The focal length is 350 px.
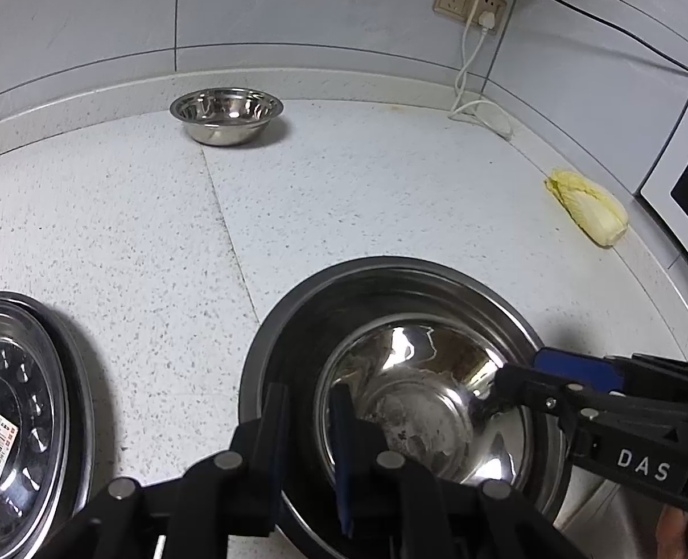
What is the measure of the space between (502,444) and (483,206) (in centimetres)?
28.3

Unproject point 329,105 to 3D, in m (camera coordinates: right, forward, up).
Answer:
(-0.017, 0.479, 0.262)

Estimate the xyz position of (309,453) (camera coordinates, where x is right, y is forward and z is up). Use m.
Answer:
(-0.013, 0.132, -0.072)

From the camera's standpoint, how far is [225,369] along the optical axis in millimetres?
186

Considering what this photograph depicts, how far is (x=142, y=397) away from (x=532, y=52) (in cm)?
75.0

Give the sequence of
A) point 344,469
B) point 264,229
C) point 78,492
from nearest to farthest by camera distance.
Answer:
point 344,469 → point 78,492 → point 264,229

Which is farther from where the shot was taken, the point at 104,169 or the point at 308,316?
the point at 104,169

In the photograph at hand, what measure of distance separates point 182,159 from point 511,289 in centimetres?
34.1

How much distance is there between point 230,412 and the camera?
17.1cm

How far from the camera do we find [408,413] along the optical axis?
187 millimetres

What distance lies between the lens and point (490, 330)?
0.20 meters

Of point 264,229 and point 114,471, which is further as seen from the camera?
point 264,229

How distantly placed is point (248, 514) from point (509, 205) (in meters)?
0.44

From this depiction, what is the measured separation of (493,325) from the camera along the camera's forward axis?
7.81 inches

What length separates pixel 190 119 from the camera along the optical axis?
0.30 m

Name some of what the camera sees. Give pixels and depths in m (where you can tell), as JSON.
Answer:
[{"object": "white cord", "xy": [474, 106]}, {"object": "napa cabbage", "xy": [588, 206], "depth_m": 0.413}, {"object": "smaller steel bowl", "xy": [428, 374], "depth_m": 0.199}, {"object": "large steel bowl", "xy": [400, 283], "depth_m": 0.199}]

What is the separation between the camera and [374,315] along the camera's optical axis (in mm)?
189

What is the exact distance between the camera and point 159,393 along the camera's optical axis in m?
0.17
